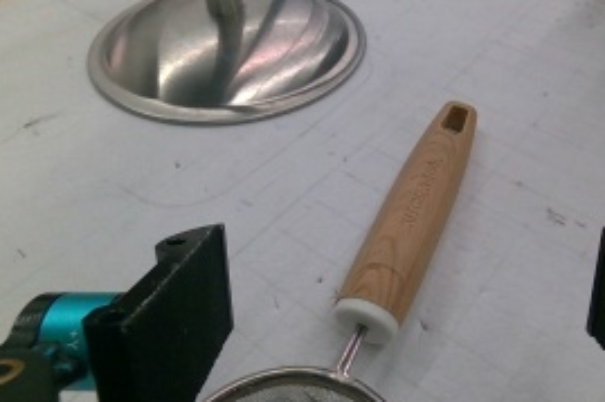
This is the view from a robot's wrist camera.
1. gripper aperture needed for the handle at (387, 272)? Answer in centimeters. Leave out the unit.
2.2
